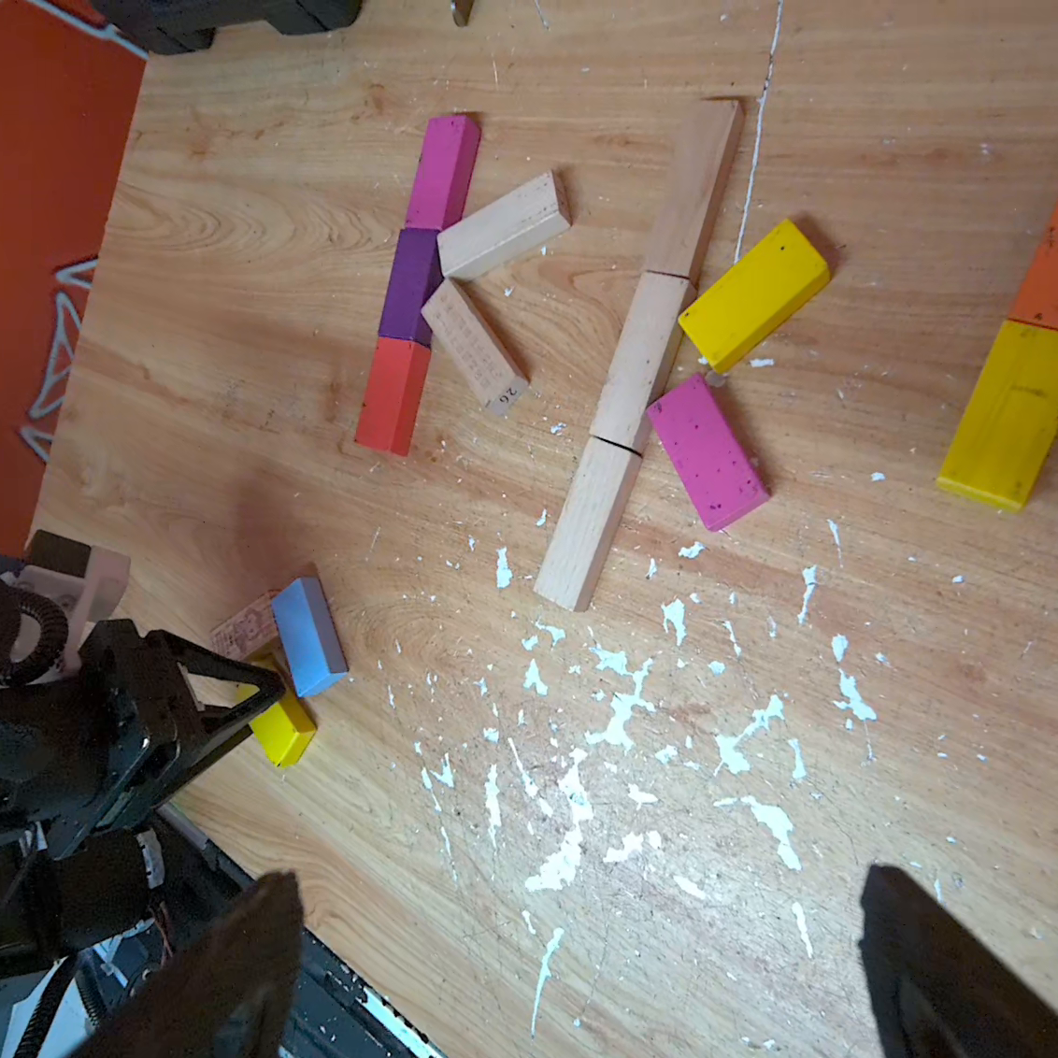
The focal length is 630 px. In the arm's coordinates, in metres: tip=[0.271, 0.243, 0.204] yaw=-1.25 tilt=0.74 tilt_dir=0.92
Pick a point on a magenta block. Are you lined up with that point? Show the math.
Magenta block: at (723, 484)
Spot straight below the gripper: (791, 733)
Error right in the image ~ -0.022 m
Error up in the image ~ 0.098 m
Image right, in the arm's axes = (cos(yaw), sin(yaw)) = (cos(-1.25), sin(-1.25)) = (0.315, -0.949)
Image up, in the arm's axes = (-sin(yaw), cos(yaw)) = (0.949, 0.315)
Move = error right * image right + error up * image up = -0.022 * (0.315, -0.949) + 0.098 * (0.949, 0.315) = (0.086, 0.052) m
Target = tip + move = (0.271, 0.243) + (0.086, 0.052) = (0.357, 0.295) m
Length of the move = sqrt(0.086**2 + 0.052**2) = 0.100 m
Lined up (within 0.02 m)? 0.100 >= 0.02, so no
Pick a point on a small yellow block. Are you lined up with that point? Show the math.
Small yellow block: at (779, 274)
Spot straight below the gripper: (791, 733)
Error right in the image ~ 0.003 m
Error up in the image ~ 0.180 m
Image right, in the arm's axes = (cos(yaw), sin(yaw)) = (cos(-1.25), sin(-1.25)) = (0.315, -0.949)
Image up, in the arm's axes = (-sin(yaw), cos(yaw)) = (0.949, 0.315)
Move = error right * image right + error up * image up = 0.003 * (0.315, -0.949) + 0.180 * (0.949, 0.315) = (0.172, 0.054) m
Target = tip + move = (0.271, 0.243) + (0.172, 0.054) = (0.443, 0.297) m
Length of the move = sqrt(0.172**2 + 0.054**2) = 0.180 m
Lined up (within 0.02 m)? 0.180 >= 0.02, so no
